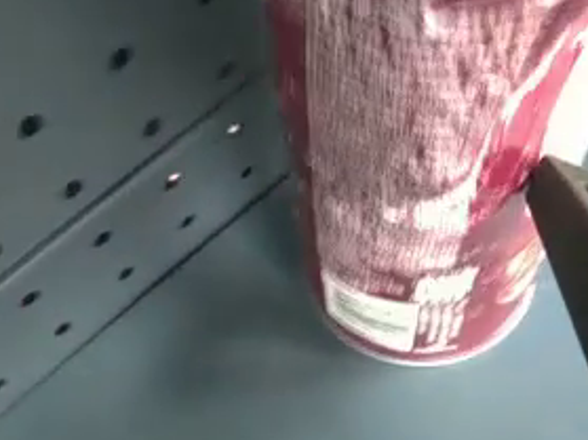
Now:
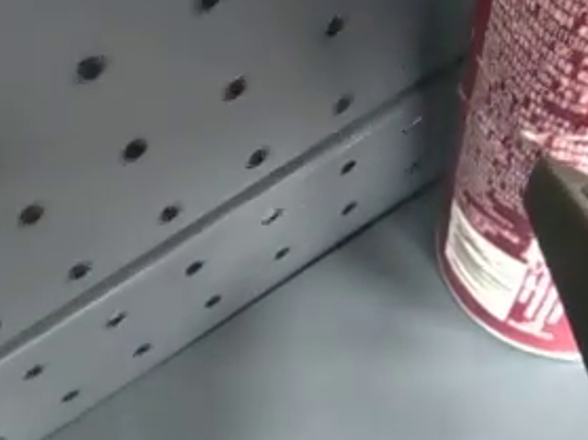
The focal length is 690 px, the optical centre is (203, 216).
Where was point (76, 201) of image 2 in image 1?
out of view
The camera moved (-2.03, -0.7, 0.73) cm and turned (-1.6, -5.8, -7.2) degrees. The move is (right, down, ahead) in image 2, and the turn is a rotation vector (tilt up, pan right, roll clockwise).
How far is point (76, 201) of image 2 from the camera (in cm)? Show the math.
Match in image 1: out of view, so can't triangulate
Estimated depth: about 14.0 cm
